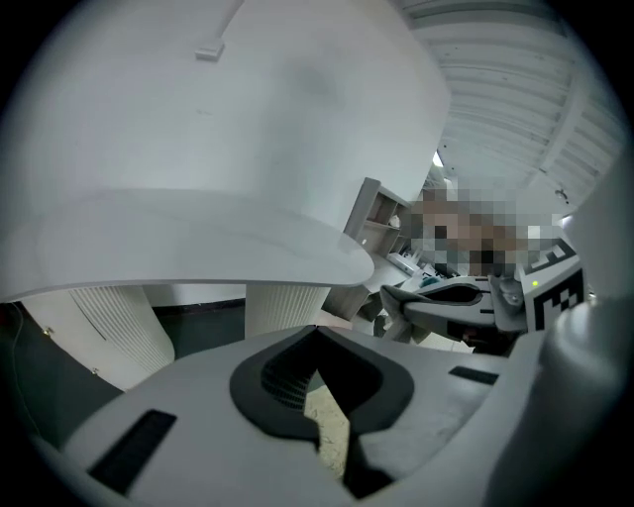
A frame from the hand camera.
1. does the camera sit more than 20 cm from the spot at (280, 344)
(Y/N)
N.
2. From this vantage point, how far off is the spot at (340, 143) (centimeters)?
71.4 cm.
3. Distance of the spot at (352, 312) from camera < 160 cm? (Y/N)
Y.
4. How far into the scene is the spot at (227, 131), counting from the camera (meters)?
0.445 m.
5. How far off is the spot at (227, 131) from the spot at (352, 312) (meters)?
1.307 m.
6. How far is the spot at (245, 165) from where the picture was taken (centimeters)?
56.1 cm.
